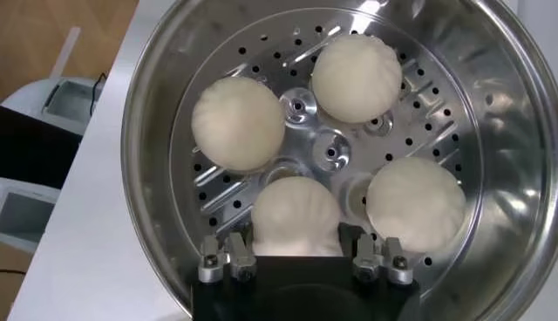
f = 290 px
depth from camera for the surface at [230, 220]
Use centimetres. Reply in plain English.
The distance between the lens and the surface at [230, 220] is 24.2 cm.
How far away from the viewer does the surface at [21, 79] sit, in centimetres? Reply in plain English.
The photo places the surface at [21, 79] at a depth of 119.3 cm.
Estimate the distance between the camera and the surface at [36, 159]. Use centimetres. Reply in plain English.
Looking through the camera, the surface at [36, 159] is about 74.3 cm away.
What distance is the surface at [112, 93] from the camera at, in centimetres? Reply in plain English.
The z-distance from the camera to the surface at [112, 93] is 41.6 cm.
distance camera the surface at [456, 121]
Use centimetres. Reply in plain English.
The surface at [456, 121] is at a depth of 26.5 cm.
